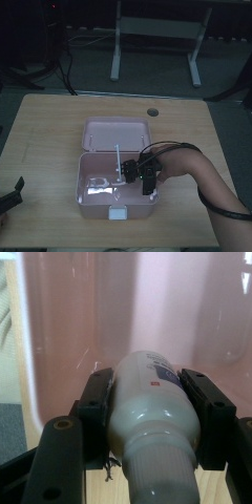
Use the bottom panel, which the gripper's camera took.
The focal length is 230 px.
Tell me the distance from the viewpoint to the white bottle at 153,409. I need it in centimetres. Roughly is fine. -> About 7 centimetres
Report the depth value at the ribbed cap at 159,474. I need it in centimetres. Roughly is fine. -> About 6 centimetres
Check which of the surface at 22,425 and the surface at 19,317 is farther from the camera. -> The surface at 22,425
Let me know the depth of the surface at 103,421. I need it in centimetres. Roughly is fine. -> About 8 centimetres
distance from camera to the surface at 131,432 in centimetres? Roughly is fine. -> About 7 centimetres
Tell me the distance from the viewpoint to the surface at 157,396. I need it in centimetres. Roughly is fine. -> About 8 centimetres
